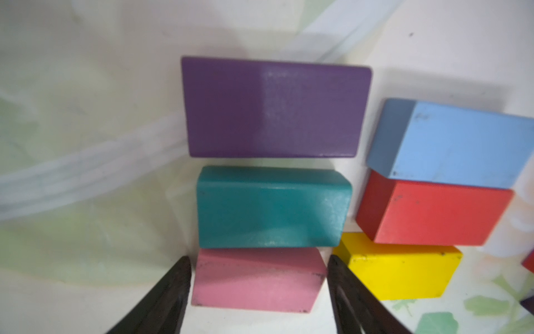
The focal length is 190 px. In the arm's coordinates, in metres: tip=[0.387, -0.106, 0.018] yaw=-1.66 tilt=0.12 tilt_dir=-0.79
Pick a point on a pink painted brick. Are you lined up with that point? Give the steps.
Pink painted brick: pixel (254, 285)
Going straight down, the gripper lands at: (261, 267)
Gap right in the picture ≈ -0.004 m
Gap up in the picture ≈ 0.002 m
Picture right, in the arm's axes = (cos(yaw), sin(yaw)) = (cos(-1.66), sin(-1.66)) = (-0.089, -0.996)
Picture up, in the arm's axes = (-sin(yaw), cos(yaw)) = (0.996, -0.089)
Move = gap right × picture right + gap up × picture up = -0.004 × (-0.089, -0.996) + 0.002 × (0.996, -0.089) = (0.002, 0.004) m
New position = tip + move = (0.387, -0.106) + (0.002, 0.004) = (0.389, -0.102) m
Distance to move = √(0.002² + 0.004²) = 0.004 m
Lined up (within 0.02 m)? 0.004 < 0.02, so yes
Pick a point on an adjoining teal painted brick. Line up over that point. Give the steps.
Adjoining teal painted brick: pixel (271, 208)
Going straight down, the gripper lands at: (261, 267)
Gap right in the picture ≈ 0.003 m
Gap up in the picture ≈ 0.038 m
Picture right, in the arm's axes = (cos(yaw), sin(yaw)) = (cos(-1.66), sin(-1.66)) = (-0.089, -0.996)
Picture up, in the arm's axes = (-sin(yaw), cos(yaw)) = (0.996, -0.089)
Move = gap right × picture right + gap up × picture up = 0.003 × (-0.089, -0.996) + 0.038 × (0.996, -0.089) = (0.038, -0.006) m
New position = tip + move = (0.387, -0.106) + (0.038, -0.006) = (0.425, -0.112) m
Distance to move = √(0.038² + (-0.006)²) = 0.038 m
Already lined up (within 0.02 m)? 0.038 ≥ 0.02, so no
